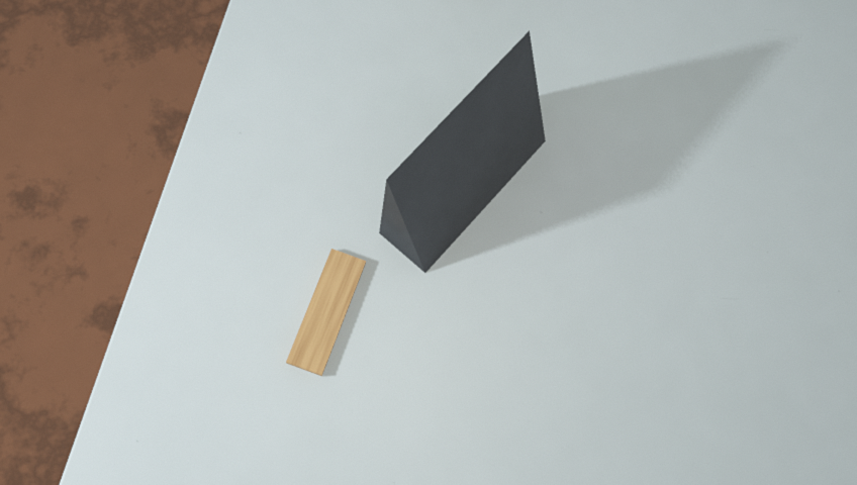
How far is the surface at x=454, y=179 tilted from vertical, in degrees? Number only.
21
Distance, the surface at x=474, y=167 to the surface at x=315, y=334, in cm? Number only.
16
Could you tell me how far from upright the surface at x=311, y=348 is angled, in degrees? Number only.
90
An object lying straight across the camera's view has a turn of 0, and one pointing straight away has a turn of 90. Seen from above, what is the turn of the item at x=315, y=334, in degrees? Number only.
71
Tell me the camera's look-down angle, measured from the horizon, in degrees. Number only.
73
